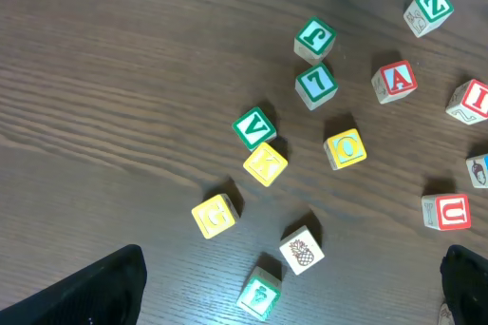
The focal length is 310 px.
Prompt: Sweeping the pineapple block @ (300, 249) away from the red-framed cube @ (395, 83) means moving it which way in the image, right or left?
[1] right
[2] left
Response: 2

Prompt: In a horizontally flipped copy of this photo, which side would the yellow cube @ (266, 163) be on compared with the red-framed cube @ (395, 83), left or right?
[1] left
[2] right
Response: 2

